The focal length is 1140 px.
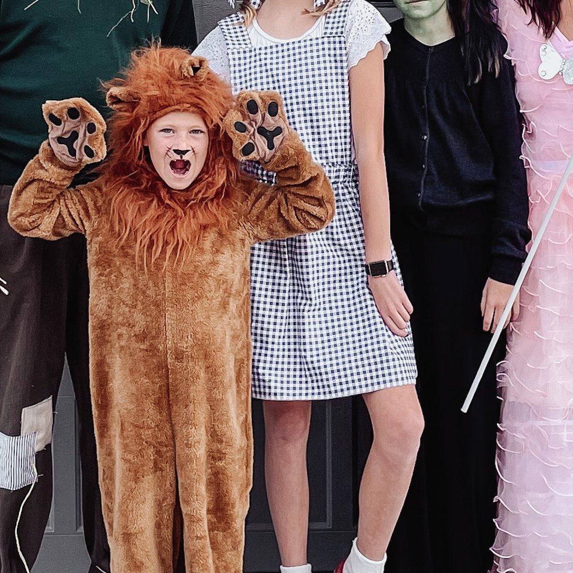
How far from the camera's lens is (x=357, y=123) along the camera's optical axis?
2.82 metres

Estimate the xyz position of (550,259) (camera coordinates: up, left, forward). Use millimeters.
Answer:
(72, -704, 3028)

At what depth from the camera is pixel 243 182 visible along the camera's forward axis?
9.11ft

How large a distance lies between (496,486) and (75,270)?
50.7 inches

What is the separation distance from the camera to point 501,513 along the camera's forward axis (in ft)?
10.2

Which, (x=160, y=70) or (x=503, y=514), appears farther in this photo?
(x=503, y=514)

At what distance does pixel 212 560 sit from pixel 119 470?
0.31m

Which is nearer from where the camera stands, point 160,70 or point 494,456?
point 160,70

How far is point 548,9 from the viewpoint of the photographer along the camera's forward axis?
3.02m

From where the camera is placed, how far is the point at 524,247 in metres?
2.96

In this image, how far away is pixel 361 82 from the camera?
2.80 m

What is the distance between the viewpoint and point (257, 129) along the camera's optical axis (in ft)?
8.46

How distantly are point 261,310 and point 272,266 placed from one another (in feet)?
0.38

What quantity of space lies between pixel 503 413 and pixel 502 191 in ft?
2.00

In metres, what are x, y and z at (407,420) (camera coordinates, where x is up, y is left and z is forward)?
(-0.34, -0.31, 2.92)

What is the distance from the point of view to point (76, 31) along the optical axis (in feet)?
9.58

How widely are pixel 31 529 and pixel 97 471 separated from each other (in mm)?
239

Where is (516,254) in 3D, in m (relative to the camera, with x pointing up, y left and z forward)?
(0.08, -0.60, 2.95)

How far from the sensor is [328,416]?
11.9 feet

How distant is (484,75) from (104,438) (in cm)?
132
